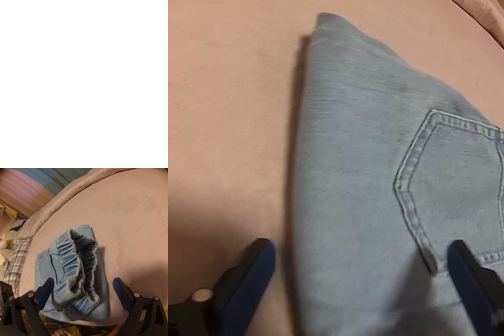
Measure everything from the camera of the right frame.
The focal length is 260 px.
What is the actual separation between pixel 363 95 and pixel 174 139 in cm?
9.9

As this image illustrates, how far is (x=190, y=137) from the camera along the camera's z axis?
10.0 cm

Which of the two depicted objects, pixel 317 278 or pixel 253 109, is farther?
pixel 253 109

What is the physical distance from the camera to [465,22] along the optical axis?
1.492 ft

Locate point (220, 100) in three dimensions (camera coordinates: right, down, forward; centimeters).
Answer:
(-5.6, -3.2, 11.5)

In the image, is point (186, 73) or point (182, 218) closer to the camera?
point (182, 218)

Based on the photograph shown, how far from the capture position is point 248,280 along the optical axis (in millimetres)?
77

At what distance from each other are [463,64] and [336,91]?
0.278 meters

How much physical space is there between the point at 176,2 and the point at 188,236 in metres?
0.145

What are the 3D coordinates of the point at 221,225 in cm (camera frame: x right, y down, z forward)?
(-4.5, 2.2, 9.4)

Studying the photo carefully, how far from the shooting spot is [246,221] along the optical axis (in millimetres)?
101

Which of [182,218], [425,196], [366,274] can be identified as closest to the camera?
[182,218]

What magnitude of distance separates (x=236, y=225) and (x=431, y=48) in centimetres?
29.4

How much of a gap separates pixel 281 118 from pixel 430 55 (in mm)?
218

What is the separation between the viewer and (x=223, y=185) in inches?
3.98

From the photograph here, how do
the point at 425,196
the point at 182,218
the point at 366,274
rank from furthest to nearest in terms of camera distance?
the point at 425,196
the point at 366,274
the point at 182,218

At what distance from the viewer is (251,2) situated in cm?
15.5

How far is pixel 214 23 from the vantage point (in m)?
0.130

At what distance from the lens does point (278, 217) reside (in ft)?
0.358

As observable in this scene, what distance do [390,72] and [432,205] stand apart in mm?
87

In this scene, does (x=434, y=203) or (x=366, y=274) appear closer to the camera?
(x=366, y=274)

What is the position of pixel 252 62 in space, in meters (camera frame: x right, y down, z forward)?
(-0.048, -0.059, 0.134)

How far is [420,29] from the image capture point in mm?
289
